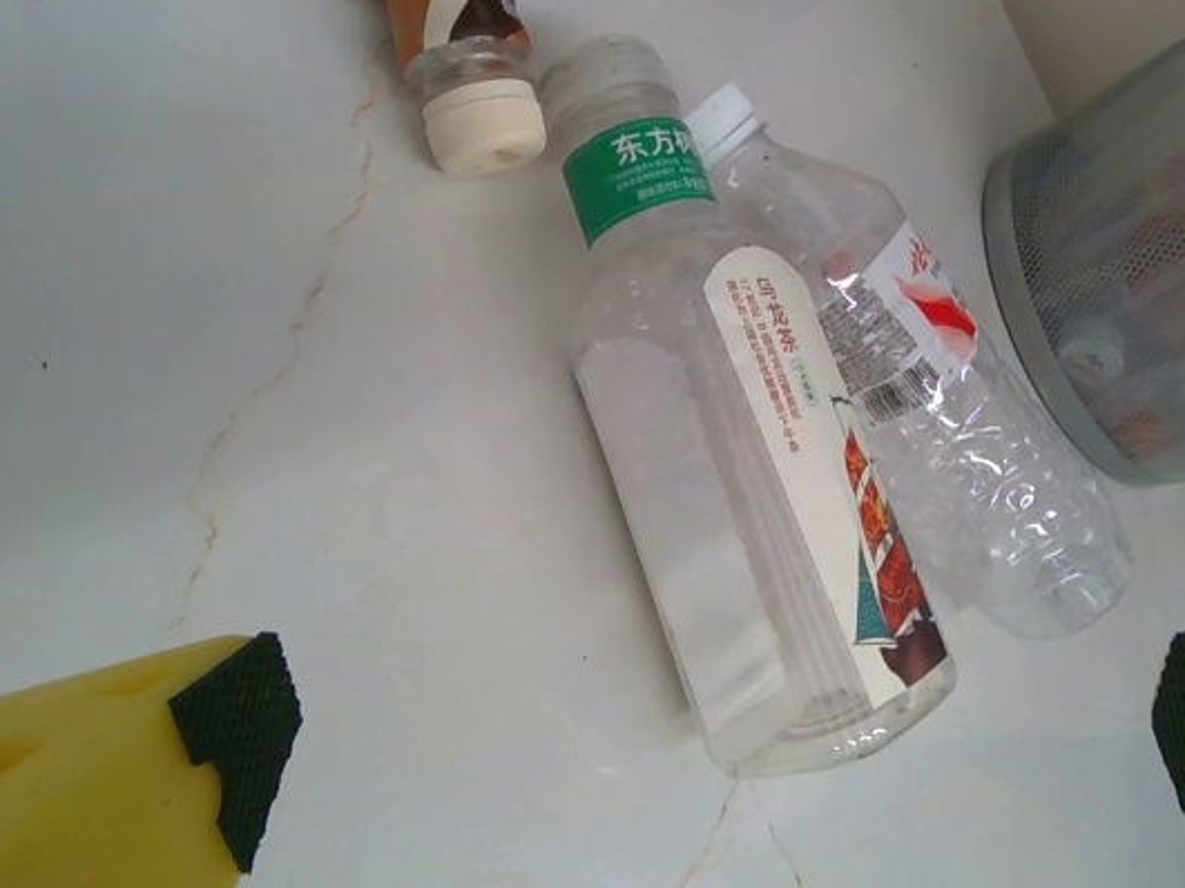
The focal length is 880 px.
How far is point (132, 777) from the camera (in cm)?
7.1
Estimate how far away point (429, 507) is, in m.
0.219
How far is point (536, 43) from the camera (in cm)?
29.4
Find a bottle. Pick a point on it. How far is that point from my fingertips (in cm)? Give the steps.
Where the fingertips would meet: pixel (719, 677), depth ~ 9.4 cm
Bottle: pixel (804, 636), depth ~ 20.6 cm
Forward = object depth - fingertip depth = 20.6 - 9.4 = 11.2 cm
Right of the fingertips ~ 2.2 cm
Down from the fingertips ~ 3.2 cm
Distance = sqrt(forward**2 + right**2 + down**2) = sqrt(11.2**2 + 2.2**2 + 3.2**2) = 11.9 cm
